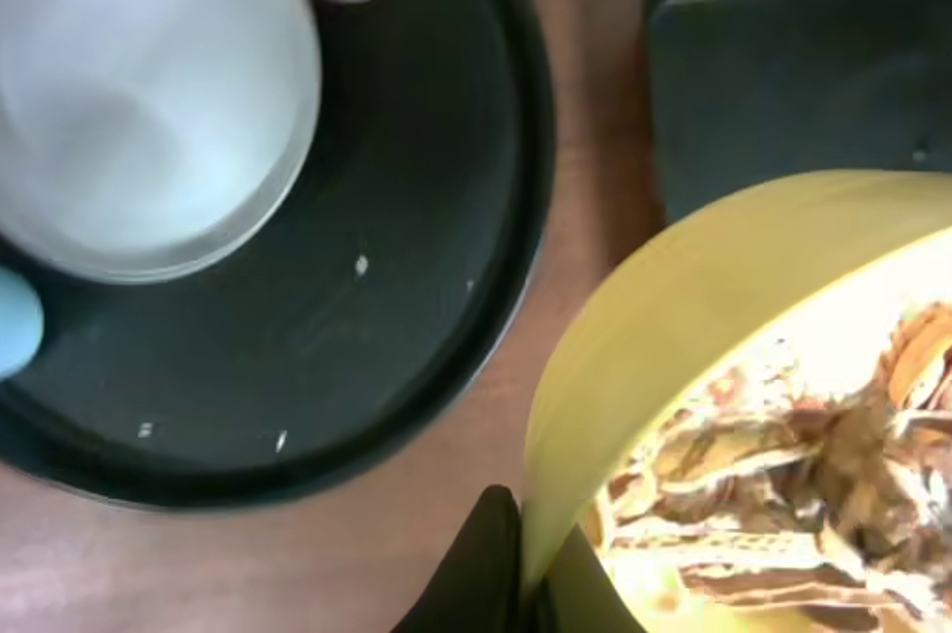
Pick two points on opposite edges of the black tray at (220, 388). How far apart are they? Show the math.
Actual span ≈ 29.3 cm
Edges: (31, 365), (553, 147)
Span in pixels = √((553 - 31)² + (365 - 147)²) = 566 px
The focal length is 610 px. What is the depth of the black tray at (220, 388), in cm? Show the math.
Distance = focal length · actual span / span in pixels = 610 · 29.3 / 566 = 31.6 cm
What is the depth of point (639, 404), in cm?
7.1
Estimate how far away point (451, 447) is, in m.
0.314
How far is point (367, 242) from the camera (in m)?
0.300
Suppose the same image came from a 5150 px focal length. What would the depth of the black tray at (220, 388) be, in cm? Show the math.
Distance = focal length · actual span / span in pixels = 5150 · 29.3 / 566 = 266.6 cm
